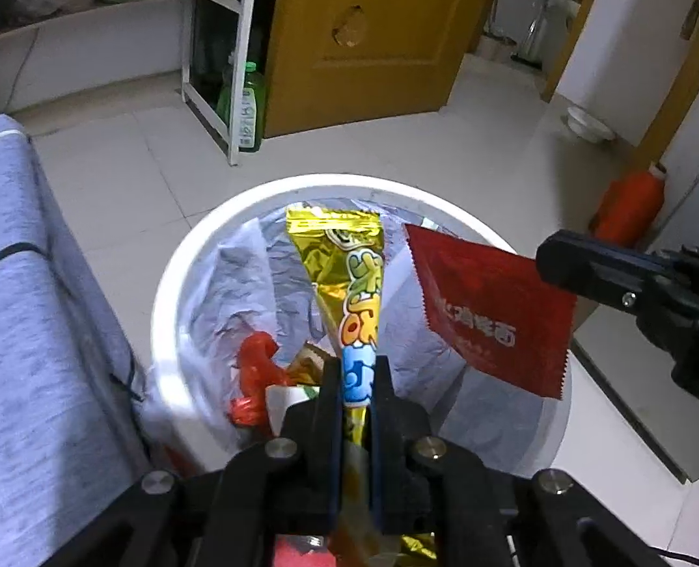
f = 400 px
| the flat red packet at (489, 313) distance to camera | 16.8 cm. |
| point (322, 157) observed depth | 102.6 cm. |
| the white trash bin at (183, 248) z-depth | 20.8 cm. |
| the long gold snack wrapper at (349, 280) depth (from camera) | 12.8 cm. |
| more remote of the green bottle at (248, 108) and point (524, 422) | The green bottle at (248, 108). |
